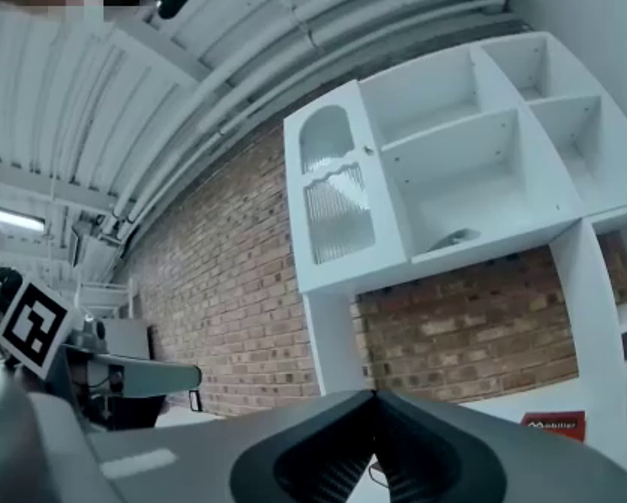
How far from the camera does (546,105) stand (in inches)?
13.14

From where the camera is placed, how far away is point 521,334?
1.575ft

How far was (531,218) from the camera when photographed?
0.473 meters

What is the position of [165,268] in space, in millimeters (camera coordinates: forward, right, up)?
(1962, -1321, -120)

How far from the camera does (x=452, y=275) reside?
654mm

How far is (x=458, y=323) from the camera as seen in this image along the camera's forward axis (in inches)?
24.00

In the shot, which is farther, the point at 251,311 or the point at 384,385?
the point at 251,311

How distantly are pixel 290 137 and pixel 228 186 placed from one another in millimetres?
923

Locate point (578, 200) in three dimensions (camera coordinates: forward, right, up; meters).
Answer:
(0.267, 0.533, 0.130)

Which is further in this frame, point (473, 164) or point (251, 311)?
point (251, 311)

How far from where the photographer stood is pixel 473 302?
1.951 feet

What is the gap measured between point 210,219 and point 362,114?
1310 mm

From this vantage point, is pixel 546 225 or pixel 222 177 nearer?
pixel 546 225

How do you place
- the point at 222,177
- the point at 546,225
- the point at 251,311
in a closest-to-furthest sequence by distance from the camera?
the point at 546,225 → the point at 251,311 → the point at 222,177

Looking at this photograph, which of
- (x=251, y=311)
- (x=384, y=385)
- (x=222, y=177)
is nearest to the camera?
(x=384, y=385)

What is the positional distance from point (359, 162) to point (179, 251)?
1754 millimetres

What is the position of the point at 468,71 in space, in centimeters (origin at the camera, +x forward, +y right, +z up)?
(55.4, 47.7, 64.6)

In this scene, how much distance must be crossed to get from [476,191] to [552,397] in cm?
68.8

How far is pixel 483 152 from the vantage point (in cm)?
54.0

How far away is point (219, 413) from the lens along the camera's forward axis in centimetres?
123.2

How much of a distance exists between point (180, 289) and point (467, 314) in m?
1.885

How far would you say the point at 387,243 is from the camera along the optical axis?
488mm

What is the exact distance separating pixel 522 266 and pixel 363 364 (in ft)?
2.193
